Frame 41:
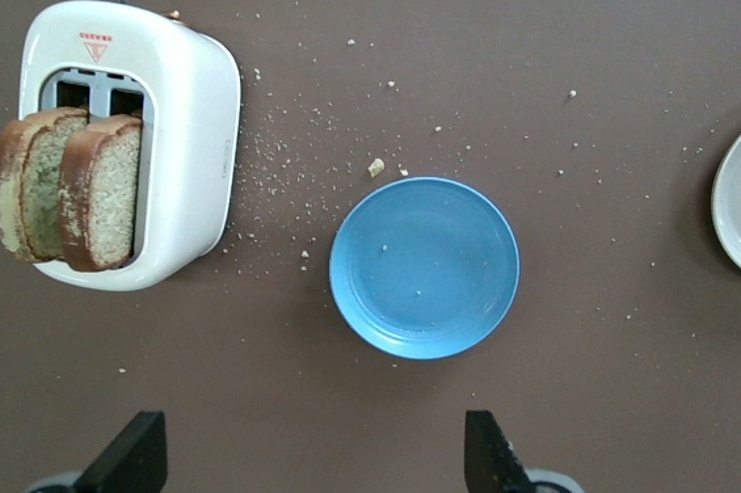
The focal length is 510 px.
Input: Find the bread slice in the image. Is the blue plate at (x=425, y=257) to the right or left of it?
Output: Right
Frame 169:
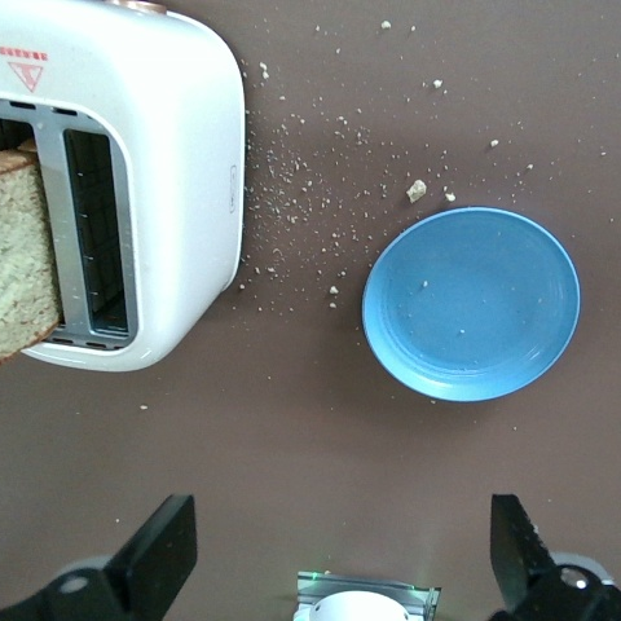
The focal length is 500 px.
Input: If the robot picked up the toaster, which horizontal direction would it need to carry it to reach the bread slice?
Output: Left
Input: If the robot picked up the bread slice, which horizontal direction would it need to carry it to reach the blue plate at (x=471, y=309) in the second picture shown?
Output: Right
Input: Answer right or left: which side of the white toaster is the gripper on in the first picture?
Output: Right
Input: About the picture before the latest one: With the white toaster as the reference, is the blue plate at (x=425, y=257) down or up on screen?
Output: Down
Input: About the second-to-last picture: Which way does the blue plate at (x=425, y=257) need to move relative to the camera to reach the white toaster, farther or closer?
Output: Closer
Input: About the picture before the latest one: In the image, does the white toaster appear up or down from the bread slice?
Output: Up
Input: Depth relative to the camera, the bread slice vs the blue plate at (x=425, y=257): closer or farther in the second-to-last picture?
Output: Closer
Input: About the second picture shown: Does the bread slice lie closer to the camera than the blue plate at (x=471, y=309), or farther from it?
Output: Closer
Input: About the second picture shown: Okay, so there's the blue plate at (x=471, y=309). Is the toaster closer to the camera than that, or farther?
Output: Closer
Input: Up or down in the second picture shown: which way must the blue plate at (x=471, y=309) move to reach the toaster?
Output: Up
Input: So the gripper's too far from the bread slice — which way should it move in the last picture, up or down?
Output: Up
